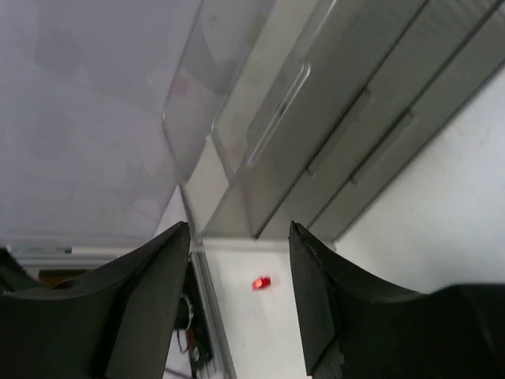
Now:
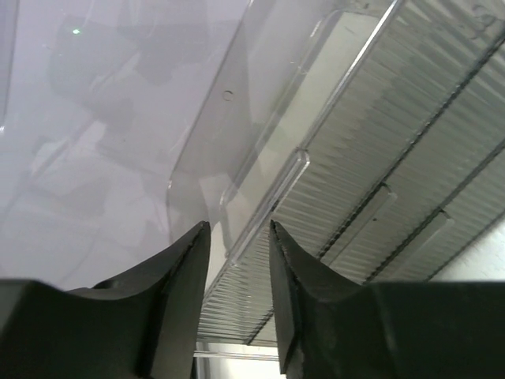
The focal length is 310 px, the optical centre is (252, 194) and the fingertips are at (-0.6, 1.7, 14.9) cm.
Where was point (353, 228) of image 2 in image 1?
[340, 129]
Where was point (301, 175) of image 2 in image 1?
[304, 82]
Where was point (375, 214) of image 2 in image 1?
[358, 116]
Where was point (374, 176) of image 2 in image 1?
[357, 83]
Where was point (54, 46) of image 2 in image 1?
out of view
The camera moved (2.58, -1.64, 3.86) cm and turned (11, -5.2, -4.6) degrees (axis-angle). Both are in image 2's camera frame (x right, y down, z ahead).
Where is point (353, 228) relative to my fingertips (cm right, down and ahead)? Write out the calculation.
In image 1: (340, 129)
Lens distortion: small
Without the rotation = (340, 129) rotated by (-11, 5.2, 4.6) degrees = (372, 197)
Parallax in y = 197 − 228 = -31 px
Pixels from centre = 197 − 194 = 3 px
Depth = (focal length × move down − pixels from centre × move ahead) ÷ parallax = (310 × (-1.64) − 3 × 3.86) ÷ (-31) = (-508.4 − 11.58) ÷ (-31) = -519.98 ÷ (-31) = 16.8 cm
Right of the camera = (x − centre x) × depth ÷ focal length = (353 − 252) × 16.8 ÷ 310 = 5.5 cm
Down from the camera = (y − centre y) × depth ÷ focal length = (228 − 194) × 16.8 ÷ 310 = 1.8 cm
Offset = (right, down, depth) − fingertips = (5.5, 1.8, 16.8) − (-0.6, 1.7, 14.9) = (6.1, 0.1, 1.9) cm
Is that point where the fingertips would close? no
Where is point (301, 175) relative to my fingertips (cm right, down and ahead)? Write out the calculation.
In image 1: (304, 82)
Lens distortion: small
Without the rotation = (304, 82) rotated by (-11, 5.2, 4.6) degrees = (337, 150)
Parallax in x = 337 − 301 = 36 px
Pixels from centre = 337 − 252 = 85 px
Depth = (focal length × move right − pixels from centre × move ahead) ÷ parallax = (310 × 2.58 − 85 × 3.86) ÷ 36 = (799.8 − 328.1) ÷ 36 = 471.7 ÷ 36 = 13.1 cm
Right of the camera = (x − centre x) × depth ÷ focal length = (301 − 252) × 13.1 ÷ 310 = 2.1 cm
Down from the camera = (y − centre y) × depth ÷ focal length = (175 − 194) × 13.1 ÷ 310 = -0.8 cm
Offset = (right, down, depth) − fingertips = (2.1, -0.8, 13.1) − (-0.6, 1.7, 14.9) = (2.7, -2.5, -1.8) cm
Is that point where the fingertips would close? no
